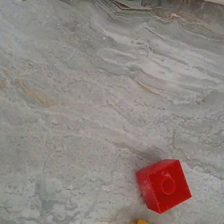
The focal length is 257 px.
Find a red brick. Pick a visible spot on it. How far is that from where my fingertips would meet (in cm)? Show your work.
Where the fingertips would meet: pixel (106, 199), depth ≈ 9.3 cm
Red brick: pixel (164, 185), depth ≈ 20.0 cm
Ahead = object depth − fingertip depth = 20.0 − 9.3 = 10.7 cm
Right of the fingertips ≈ 4.7 cm
Down from the fingertips ≈ 2.9 cm
Total distance = √(ahead² + right² + down²) = √(10.7² + 4.7² + 2.9²) = 12.0 cm
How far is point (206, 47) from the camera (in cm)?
26.6
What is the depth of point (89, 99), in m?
0.213
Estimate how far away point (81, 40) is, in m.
0.220
